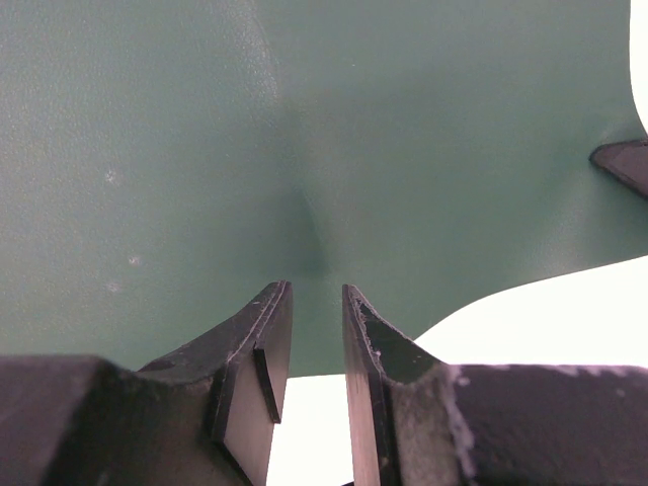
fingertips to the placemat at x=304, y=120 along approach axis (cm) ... 10
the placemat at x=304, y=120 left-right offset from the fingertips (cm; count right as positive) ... -1
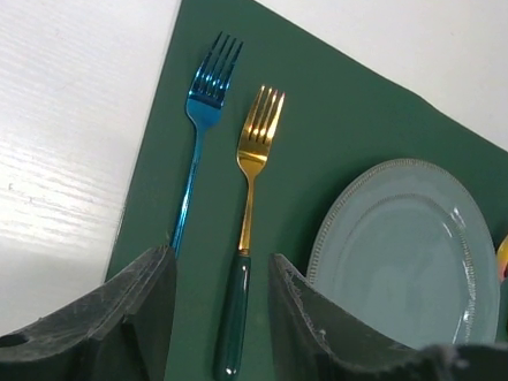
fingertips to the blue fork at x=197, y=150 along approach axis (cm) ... 12
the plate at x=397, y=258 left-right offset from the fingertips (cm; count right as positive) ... +13
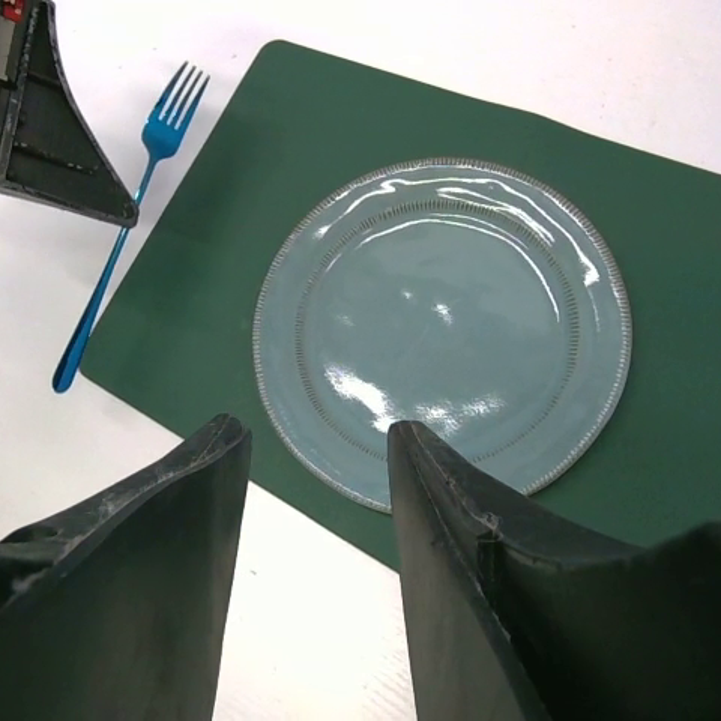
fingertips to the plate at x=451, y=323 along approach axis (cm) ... 17
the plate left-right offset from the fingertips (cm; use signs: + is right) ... +8
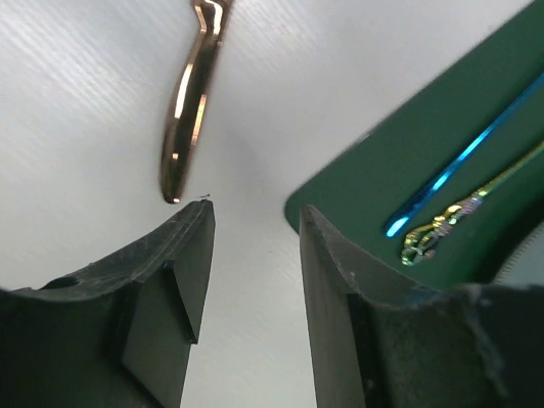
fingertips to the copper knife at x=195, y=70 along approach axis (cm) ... 8
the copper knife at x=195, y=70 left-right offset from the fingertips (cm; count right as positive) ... -3
